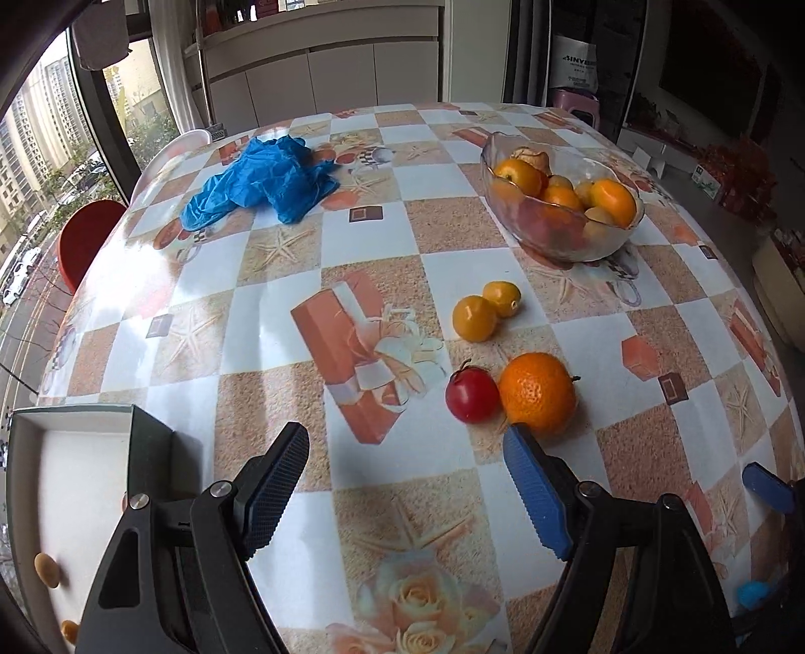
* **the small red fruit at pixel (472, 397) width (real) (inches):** 1.0
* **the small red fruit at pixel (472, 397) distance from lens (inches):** 4.8
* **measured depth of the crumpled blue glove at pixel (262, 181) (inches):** 7.8
